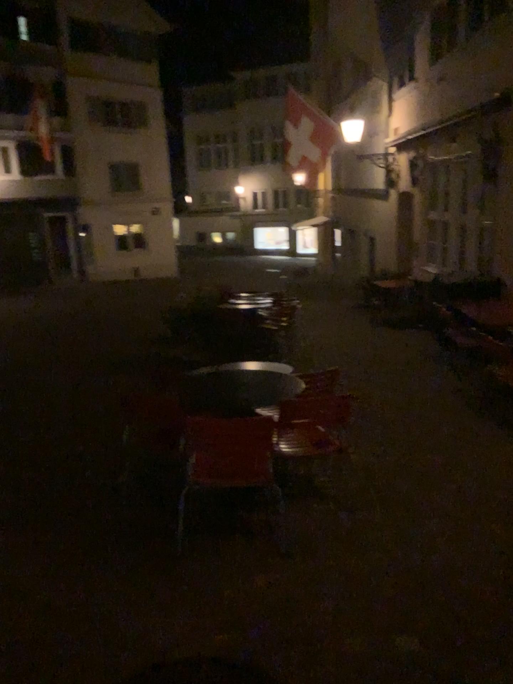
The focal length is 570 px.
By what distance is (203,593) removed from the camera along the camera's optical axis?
2.55m

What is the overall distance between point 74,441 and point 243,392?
6.35 feet

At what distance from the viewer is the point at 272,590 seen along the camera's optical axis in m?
2.56

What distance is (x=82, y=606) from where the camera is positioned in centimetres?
246

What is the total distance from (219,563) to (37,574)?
86 cm

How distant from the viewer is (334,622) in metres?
2.34

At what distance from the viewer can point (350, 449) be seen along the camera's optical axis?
14.0ft

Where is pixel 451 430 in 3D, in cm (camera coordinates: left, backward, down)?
(-155, -453, 76)

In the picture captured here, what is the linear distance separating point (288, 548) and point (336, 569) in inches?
11.5

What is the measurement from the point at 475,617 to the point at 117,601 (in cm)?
151

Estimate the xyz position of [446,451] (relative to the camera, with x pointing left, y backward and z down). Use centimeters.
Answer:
(-137, -411, 84)

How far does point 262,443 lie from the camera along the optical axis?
298 centimetres

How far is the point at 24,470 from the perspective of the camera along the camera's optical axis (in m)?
3.92

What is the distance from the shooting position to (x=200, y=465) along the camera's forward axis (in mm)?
2986

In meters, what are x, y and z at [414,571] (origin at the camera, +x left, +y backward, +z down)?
(-0.75, -2.69, 1.11)

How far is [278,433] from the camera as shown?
3156mm
